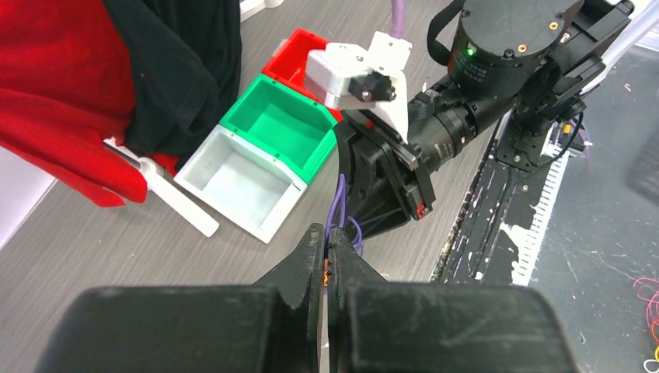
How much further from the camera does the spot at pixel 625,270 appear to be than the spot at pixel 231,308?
Approximately 49.6 cm.

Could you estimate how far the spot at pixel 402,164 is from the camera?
Approximately 24.3 cm.

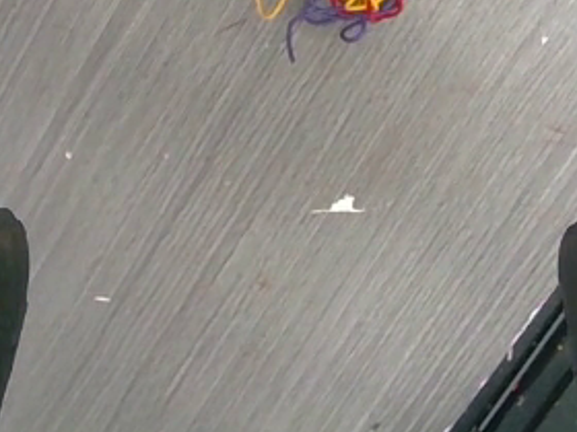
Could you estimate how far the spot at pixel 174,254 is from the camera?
Approximately 41.7 cm.

